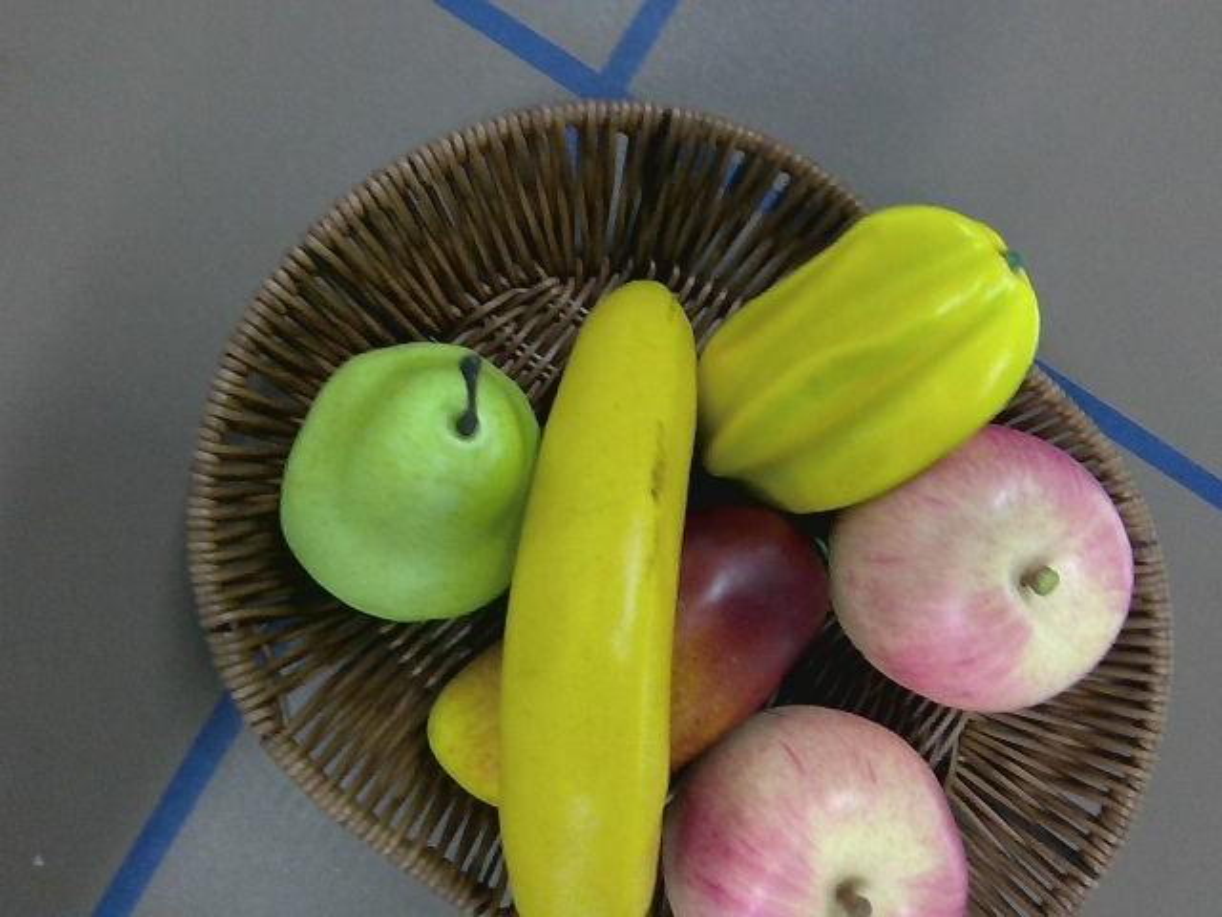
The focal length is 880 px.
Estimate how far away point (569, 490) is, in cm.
19.1
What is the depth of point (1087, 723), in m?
0.272
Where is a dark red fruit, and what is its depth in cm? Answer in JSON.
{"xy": [745, 602], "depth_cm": 22.8}
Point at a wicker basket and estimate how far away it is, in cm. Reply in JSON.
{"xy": [344, 251], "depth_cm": 24.2}
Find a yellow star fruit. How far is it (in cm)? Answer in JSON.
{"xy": [869, 352], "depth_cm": 20.8}
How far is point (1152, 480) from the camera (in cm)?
32.6
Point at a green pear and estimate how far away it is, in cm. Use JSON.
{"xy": [401, 478], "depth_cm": 20.1}
